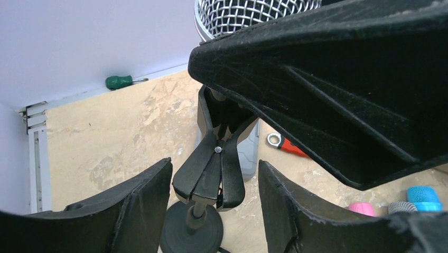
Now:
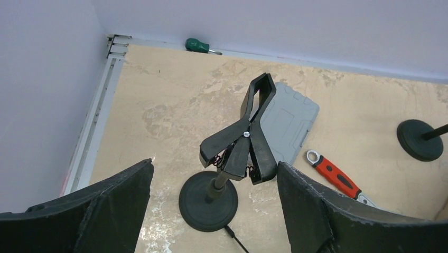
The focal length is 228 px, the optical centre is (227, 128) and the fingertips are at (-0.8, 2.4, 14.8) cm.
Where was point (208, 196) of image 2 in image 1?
[190, 228]
